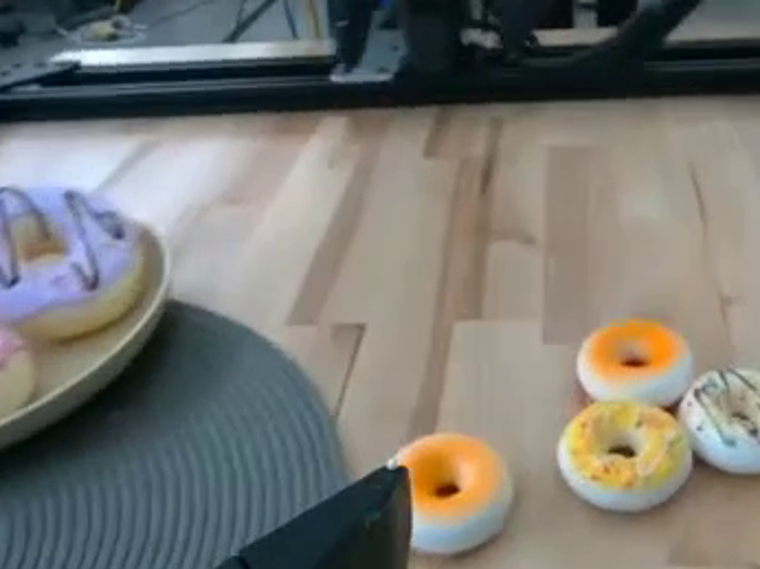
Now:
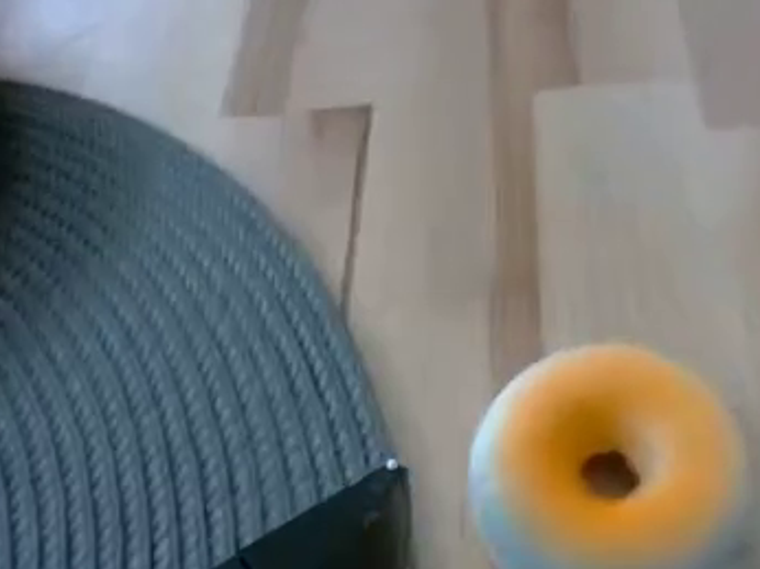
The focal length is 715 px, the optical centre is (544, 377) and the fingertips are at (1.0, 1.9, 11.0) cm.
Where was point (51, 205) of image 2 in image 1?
[188, 364]
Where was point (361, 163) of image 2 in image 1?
[355, 352]
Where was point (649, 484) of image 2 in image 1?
[460, 492]
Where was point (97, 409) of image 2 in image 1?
[198, 459]
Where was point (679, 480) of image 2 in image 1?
[472, 488]
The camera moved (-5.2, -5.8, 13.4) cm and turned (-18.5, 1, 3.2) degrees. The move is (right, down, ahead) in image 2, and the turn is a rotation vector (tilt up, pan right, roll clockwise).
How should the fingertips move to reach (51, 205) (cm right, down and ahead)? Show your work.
Match in image 1: (188, 364)
Lens distortion: small
Without the rotation = (188, 364) rotated by (18.5, -1, -3.2) degrees = (145, 144)
Parallax in x = 145 - 51 = 94 px
Pixels from centre = 145 - 544 = -399 px
Depth = (focal length * move right - pixels from centre * move ahead) / parallax = (715 * (-5.2) - (-399) * 13.4) / 94 = (-3718 - (-5346.6)) / 94 = 1628.6 / 94 = 17.3 cm
Right of the camera ≈ -12.1 cm
Down from the camera ≈ -4.2 cm
From the fingertips = (right, down, depth) - fingertips = (-12.1, -4.2, 17.3) - (1.0, 1.9, 11.0) = (-13.1, -6.1, 6.3) cm
Between the fingers? no
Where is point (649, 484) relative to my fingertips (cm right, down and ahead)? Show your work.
Match in image 1: (460, 492)
Lens distortion: small
Without the rotation = (460, 492) rotated by (18.5, -1, -3.2) degrees = (447, 264)
Parallax in y = 264 - 484 = -220 px
Pixels from centre = 264 - 377 = -113 px
Depth = (focal length * move down - pixels from centre * move ahead) / parallax = (715 * (-5.8) - (-113) * 13.4) / (-220) = (-4147 - (-1514.2)) / (-220) = -2632.8 / (-220) = 12.0 cm
Right of the camera = (x - centre x) * depth / focal length = (649 - 544) * 12.0 / 715 = 1.8 cm
Down from the camera = (y - centre y) * depth / focal length = (484 - 377) * 12.0 / 715 = 1.8 cm
From the fingertips = (right, down, depth) - fingertips = (1.8, 1.8, 12.0) - (1.0, 1.9, 11.0) = (0.8, -0.1, 1.0) cm
Between the fingers? maybe
